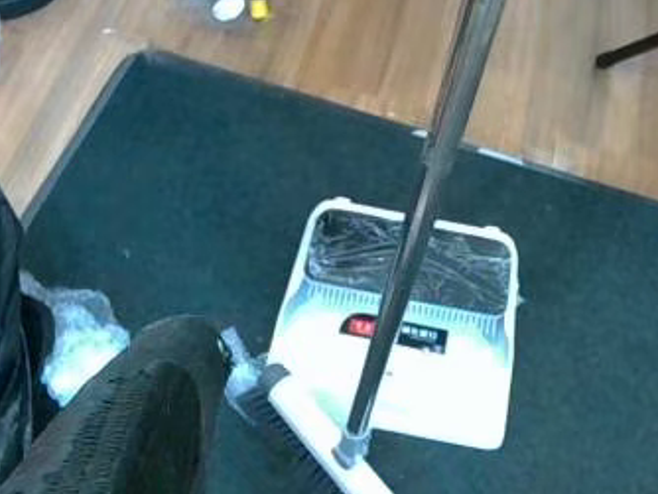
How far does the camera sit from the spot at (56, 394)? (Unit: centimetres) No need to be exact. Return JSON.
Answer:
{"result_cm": 78}
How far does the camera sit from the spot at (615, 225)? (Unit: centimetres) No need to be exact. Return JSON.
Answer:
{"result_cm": 99}
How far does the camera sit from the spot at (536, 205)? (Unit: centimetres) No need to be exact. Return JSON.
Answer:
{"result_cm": 100}
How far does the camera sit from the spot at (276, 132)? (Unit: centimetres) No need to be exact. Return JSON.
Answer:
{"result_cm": 102}
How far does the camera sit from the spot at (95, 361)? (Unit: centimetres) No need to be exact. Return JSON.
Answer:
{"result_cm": 81}
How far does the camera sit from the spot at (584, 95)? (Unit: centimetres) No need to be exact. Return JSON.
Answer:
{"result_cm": 110}
